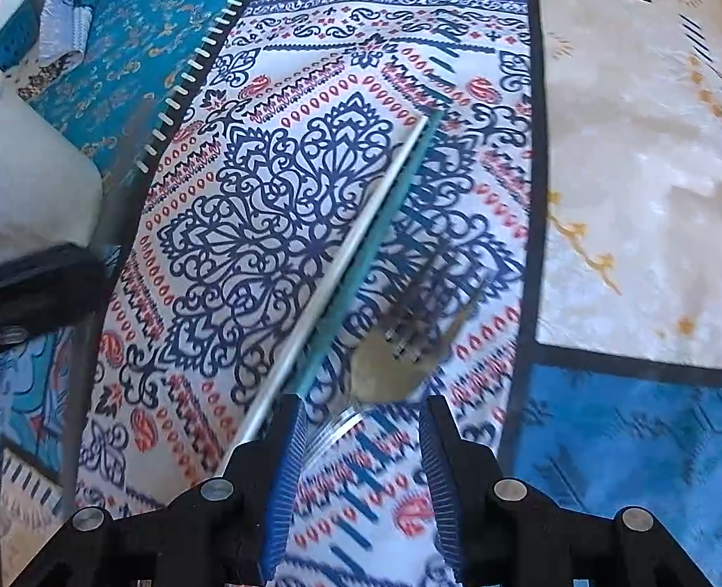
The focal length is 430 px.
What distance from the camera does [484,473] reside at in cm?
8.3

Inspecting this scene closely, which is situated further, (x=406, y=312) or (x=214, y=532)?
(x=406, y=312)

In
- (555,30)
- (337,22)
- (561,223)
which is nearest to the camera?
(561,223)

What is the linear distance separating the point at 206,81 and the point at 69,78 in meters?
0.156

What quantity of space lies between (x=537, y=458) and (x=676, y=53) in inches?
8.32

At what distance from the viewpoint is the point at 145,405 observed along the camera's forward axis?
0.153 metres

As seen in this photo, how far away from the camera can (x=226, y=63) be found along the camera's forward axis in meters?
0.202

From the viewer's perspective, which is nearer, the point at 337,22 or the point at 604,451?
the point at 604,451

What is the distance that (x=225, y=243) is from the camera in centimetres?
16.7

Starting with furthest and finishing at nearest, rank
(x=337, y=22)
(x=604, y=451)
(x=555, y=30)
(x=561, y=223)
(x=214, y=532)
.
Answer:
(x=337, y=22) → (x=555, y=30) → (x=561, y=223) → (x=604, y=451) → (x=214, y=532)

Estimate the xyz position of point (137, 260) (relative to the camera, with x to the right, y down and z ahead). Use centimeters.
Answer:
(-9.9, -1.5, 17.3)

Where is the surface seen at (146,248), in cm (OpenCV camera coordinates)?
(-9.5, -2.1, 17.4)

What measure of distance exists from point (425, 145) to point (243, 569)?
0.152m

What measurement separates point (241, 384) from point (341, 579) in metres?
0.078

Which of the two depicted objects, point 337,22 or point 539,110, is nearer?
point 539,110

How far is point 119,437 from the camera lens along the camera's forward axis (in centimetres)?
15.1

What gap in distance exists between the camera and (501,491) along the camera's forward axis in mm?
75

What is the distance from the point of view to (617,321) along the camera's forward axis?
128 mm

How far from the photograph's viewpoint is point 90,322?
0.169 m

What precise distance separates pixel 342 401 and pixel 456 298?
0.051 meters

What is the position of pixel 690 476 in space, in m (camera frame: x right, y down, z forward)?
(0.115, 0.063, 0.106)

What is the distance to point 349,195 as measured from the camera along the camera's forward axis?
162mm

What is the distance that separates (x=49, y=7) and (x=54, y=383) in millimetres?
324
